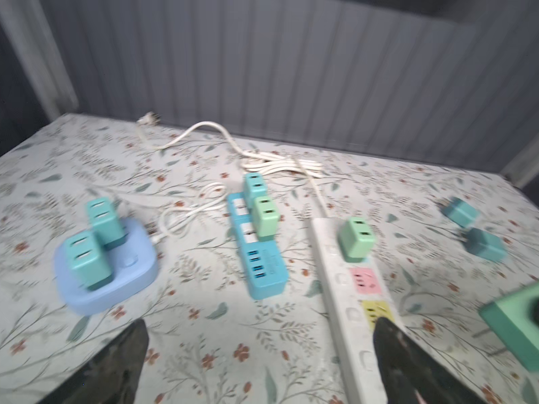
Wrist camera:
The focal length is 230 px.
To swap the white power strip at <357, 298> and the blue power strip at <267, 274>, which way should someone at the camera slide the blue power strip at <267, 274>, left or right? right
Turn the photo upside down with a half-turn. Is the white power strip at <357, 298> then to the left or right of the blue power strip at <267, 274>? left
